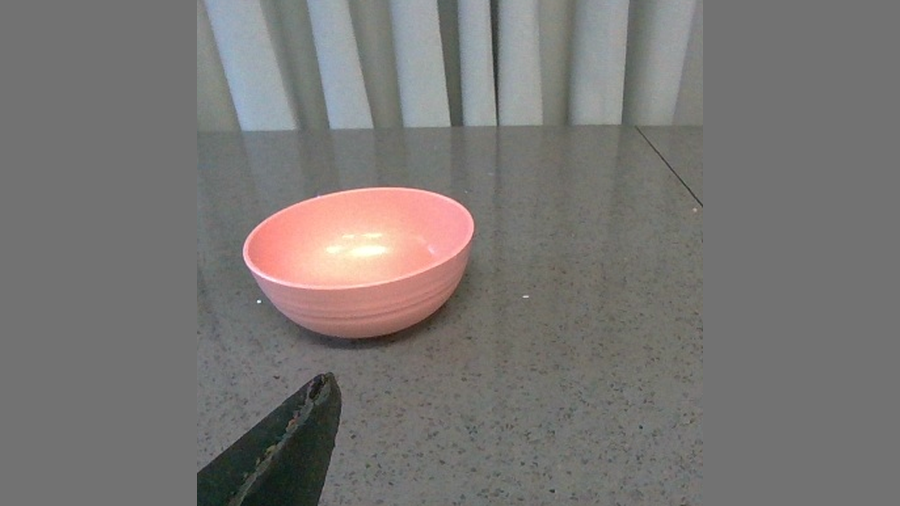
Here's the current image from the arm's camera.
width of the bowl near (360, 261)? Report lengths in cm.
roughly 11.7 centimetres
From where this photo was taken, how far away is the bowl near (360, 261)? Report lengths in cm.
It's about 37.8 centimetres away.
